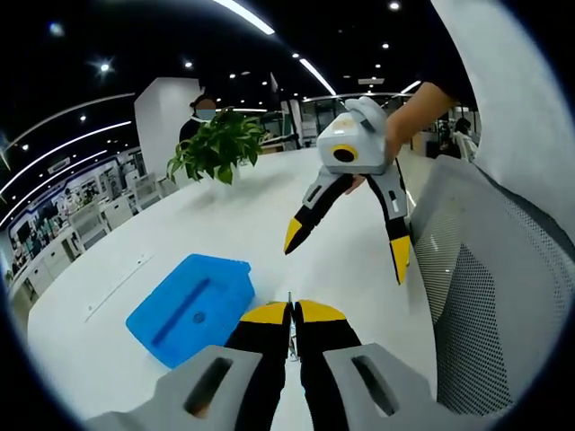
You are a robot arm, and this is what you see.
| 3D distance between point 359,169 and point 150,101 (cm) | 378 |
| proximity winner point 150,101 vs point 359,169 | point 359,169 |
| point 321,69 range from camera (cm) | 371 |
| depth of point 296,97 (cm) | 504 |
| Euclidean distance point 296,97 to point 198,84 (cm) | 319 |
